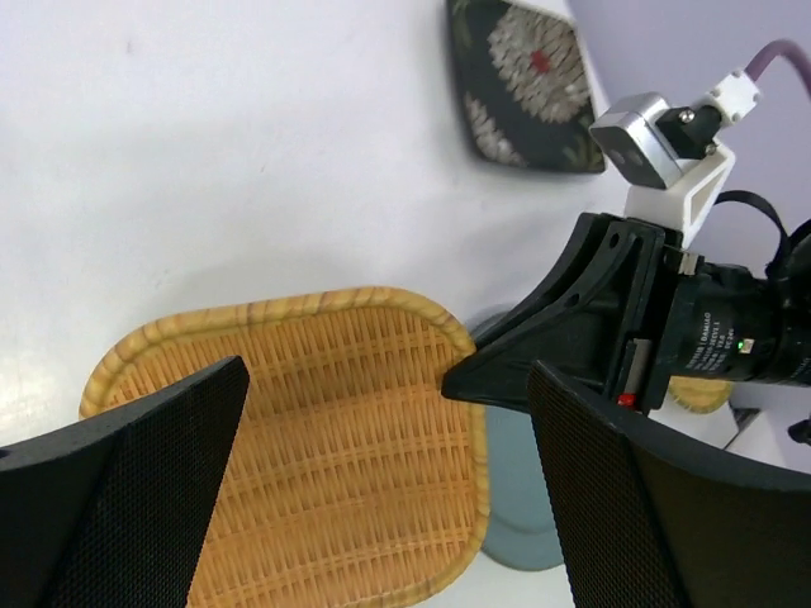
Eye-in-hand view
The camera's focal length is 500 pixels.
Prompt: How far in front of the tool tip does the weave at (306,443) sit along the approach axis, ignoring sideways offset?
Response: ~3.0 centimetres

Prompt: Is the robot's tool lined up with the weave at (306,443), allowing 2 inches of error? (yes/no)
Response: no

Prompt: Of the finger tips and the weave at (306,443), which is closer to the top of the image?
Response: the finger tips

